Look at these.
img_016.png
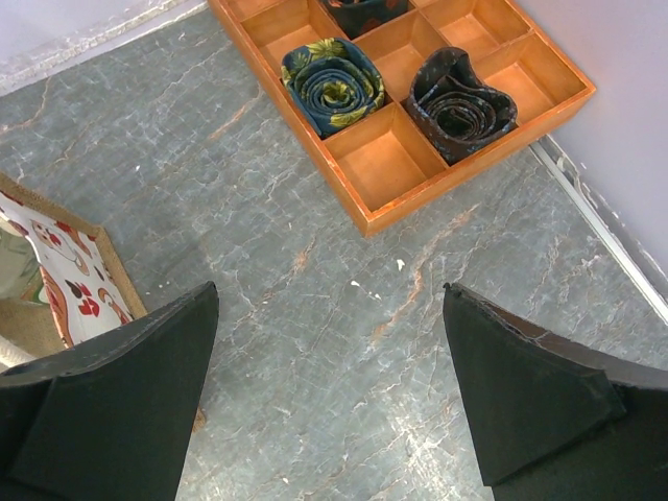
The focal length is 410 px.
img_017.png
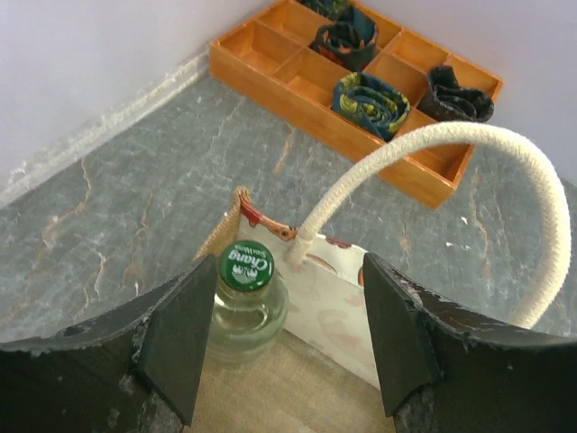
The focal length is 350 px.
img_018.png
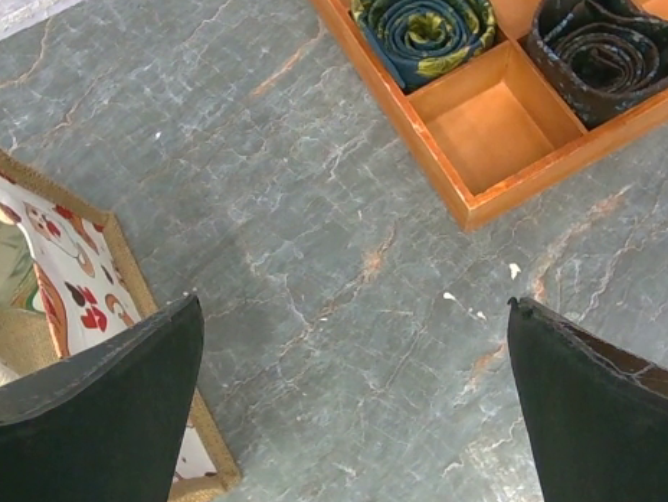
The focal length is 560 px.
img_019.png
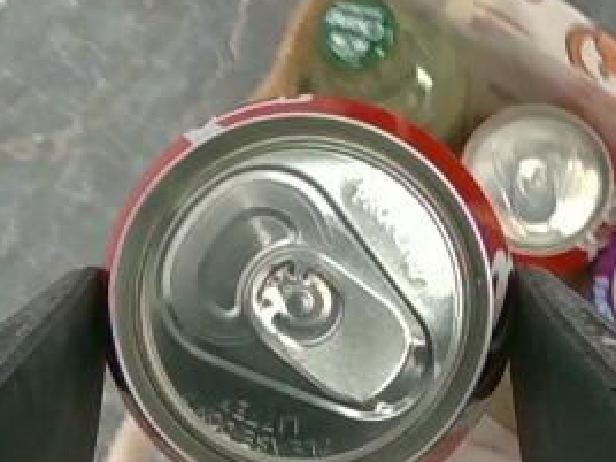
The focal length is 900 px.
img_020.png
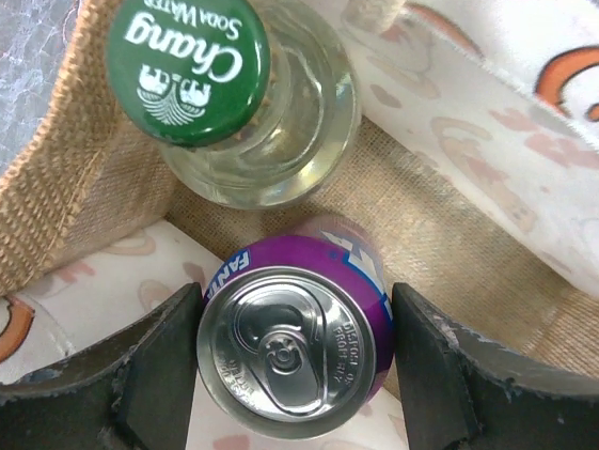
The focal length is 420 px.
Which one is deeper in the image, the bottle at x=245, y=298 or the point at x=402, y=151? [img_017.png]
The bottle at x=245, y=298, I'd say.
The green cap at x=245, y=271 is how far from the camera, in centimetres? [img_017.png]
16.7 centimeters.
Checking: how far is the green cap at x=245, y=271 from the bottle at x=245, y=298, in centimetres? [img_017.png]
About 1.9 centimeters apart.
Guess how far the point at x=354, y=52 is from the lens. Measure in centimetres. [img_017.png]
It's 44.4 centimeters away.
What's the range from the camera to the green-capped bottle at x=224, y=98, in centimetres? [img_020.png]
It's roughly 6.6 centimeters from the lens.
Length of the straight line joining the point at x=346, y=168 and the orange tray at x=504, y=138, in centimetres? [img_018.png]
~11.6 centimeters
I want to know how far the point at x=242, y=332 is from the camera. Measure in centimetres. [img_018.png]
It's about 39.0 centimeters away.
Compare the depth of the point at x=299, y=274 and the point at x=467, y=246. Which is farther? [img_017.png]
The point at x=467, y=246 is farther.
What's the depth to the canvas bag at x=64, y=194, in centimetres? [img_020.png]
The camera is 10.9 centimeters from the canvas bag at x=64, y=194.
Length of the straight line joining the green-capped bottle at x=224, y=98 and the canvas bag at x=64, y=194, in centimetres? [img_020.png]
I'd say 6.7 centimeters.
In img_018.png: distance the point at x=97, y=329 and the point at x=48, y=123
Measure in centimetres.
I'd say 25.8 centimeters.
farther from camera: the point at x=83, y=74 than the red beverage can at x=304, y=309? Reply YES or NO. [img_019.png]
YES.
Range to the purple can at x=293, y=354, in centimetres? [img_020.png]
It's about 11.5 centimeters away.
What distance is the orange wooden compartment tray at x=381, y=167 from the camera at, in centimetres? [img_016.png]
41.4 centimeters from the camera.
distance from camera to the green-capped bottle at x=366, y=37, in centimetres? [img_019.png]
It's 28.5 centimeters away.
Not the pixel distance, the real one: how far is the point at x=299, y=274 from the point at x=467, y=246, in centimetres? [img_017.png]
Around 26.4 centimeters.
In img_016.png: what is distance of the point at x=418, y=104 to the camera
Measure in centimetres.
Somewhere near 36.9 centimeters.
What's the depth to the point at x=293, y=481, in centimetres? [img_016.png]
About 33.8 centimeters from the camera.
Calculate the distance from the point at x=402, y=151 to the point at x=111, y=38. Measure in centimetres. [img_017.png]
About 32.2 centimeters apart.
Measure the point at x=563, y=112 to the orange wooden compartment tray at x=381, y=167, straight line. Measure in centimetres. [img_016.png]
Estimated: 18.4 centimeters.
